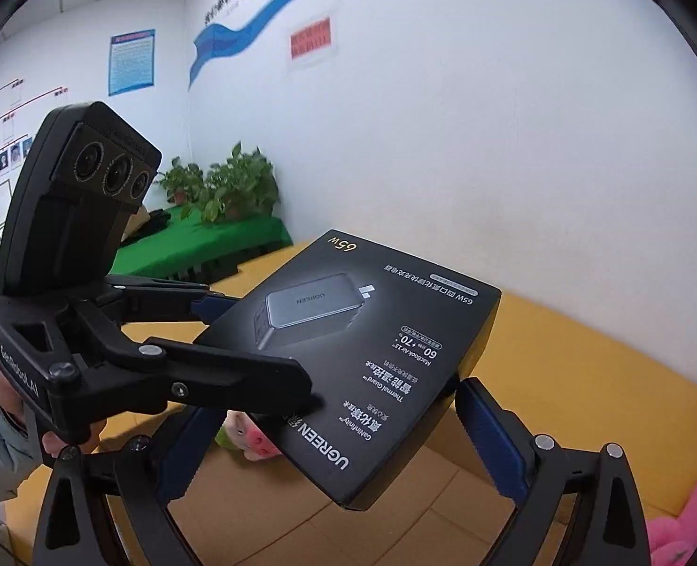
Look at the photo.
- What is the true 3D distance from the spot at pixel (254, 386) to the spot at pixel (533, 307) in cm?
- around 70.2 cm
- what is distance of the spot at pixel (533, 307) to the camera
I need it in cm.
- around 59.4 cm
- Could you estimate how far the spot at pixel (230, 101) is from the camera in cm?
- around 120.5 cm
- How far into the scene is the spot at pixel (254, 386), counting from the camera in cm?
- around 7.8 cm
